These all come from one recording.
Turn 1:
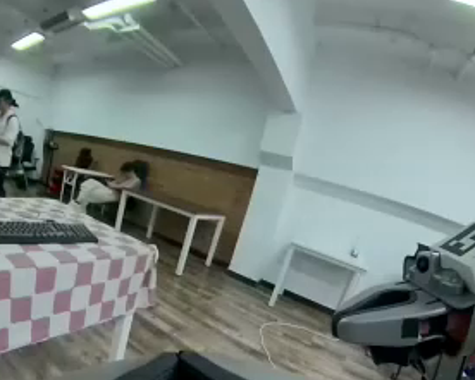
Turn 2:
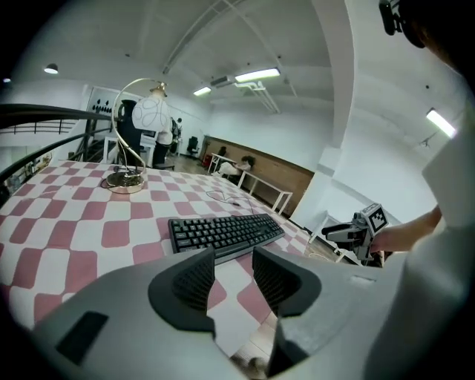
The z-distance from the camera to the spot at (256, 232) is 0.38 m.
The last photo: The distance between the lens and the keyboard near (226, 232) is 0.31 m.
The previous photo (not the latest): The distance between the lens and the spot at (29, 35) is 3.35 m.
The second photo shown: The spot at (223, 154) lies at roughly 4.45 m from the camera.
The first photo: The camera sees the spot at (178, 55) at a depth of 4.05 m.
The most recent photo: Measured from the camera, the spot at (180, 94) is 3.98 m away.
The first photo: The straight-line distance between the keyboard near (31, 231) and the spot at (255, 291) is 2.76 m.
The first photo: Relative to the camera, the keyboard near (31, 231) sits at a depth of 0.67 m.
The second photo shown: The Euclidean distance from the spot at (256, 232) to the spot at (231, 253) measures 0.15 m.
